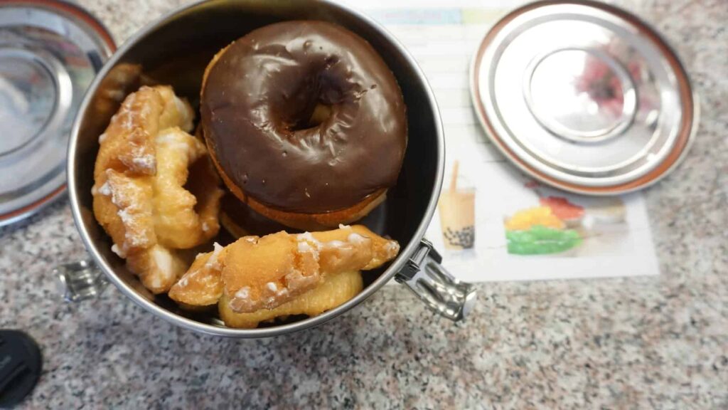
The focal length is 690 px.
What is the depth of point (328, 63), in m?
0.29
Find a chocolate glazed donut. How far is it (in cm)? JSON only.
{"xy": [288, 132], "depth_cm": 29.0}
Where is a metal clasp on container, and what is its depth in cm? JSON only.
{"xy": [436, 284], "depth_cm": 30.1}
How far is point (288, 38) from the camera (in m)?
0.29
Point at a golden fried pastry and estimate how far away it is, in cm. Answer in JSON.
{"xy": [278, 267], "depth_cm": 26.2}
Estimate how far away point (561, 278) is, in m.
0.35
